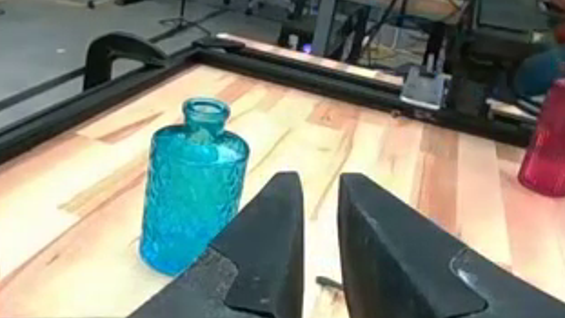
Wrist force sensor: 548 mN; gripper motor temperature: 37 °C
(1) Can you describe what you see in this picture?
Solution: Dark gripper jaws reach over a light wooden tabletop with a textured blue glass bottle on the left, part of a red object at the right edge, and a dark frame and cluttered floor behind.
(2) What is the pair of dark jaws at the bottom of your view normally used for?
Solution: Gripping and picking up objects
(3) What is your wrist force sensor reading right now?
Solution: 548 mN
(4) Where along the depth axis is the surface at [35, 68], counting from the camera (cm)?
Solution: ~294.8cm.
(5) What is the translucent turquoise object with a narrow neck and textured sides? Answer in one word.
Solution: Bottle
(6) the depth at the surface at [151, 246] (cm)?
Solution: ~38.2cm.
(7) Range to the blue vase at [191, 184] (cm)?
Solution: ~35.4cm.
